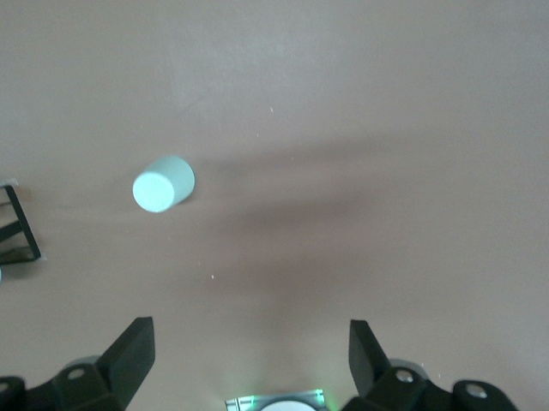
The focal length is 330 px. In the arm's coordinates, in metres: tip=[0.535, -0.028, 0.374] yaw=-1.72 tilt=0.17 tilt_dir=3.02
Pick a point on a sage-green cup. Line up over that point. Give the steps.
Sage-green cup: pixel (161, 183)
Where the gripper would land: (266, 177)
Gap right in the image ≈ -0.137 m
Gap up in the image ≈ 0.011 m
Image right, in the arm's axes = (cos(yaw), sin(yaw)) = (cos(-1.72), sin(-1.72)) = (-0.149, -0.989)
Image up, in the arm's axes = (-sin(yaw), cos(yaw)) = (0.989, -0.149)
Move = gap right × image right + gap up × image up = -0.137 × (-0.149, -0.989) + 0.011 × (0.989, -0.149) = (0.031, 0.134) m
New position = tip + move = (0.535, -0.028) + (0.031, 0.134) = (0.566, 0.106) m
Length of the move = √(0.031² + 0.134²) = 0.138 m
Lined up already (within 0.02 m)? 0.138 ≥ 0.02, so no
